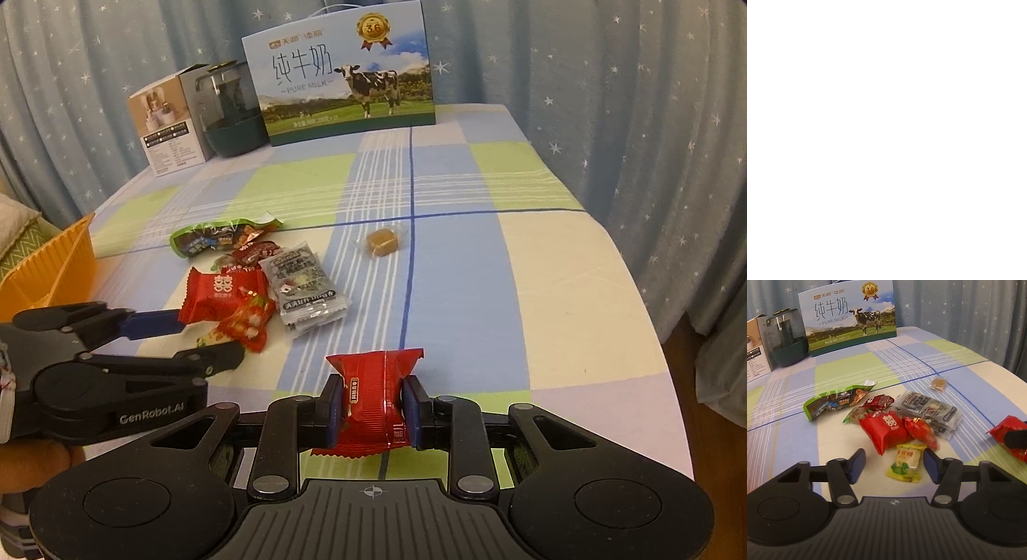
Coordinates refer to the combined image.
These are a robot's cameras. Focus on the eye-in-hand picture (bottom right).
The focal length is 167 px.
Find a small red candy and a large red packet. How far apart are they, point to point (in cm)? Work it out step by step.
Small red candy: pixel (920, 431), depth ≈ 16.4 cm
Large red packet: pixel (885, 431), depth ≈ 16.1 cm
Difference in the image plane ≈ 3.4 cm
Depth difference = 16.4 - 16.1 = 0.3 cm
Distance = √(difference in the image plane² + depth difference²) = √(3.4² + 0.3²) = 3.4 cm
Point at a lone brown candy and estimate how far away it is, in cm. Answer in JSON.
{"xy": [939, 383], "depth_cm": 25.9}
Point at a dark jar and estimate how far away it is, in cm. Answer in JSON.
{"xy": [787, 338], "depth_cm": 36.2}
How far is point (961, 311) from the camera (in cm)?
76.8
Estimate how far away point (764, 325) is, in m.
0.324
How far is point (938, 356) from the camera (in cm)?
36.1
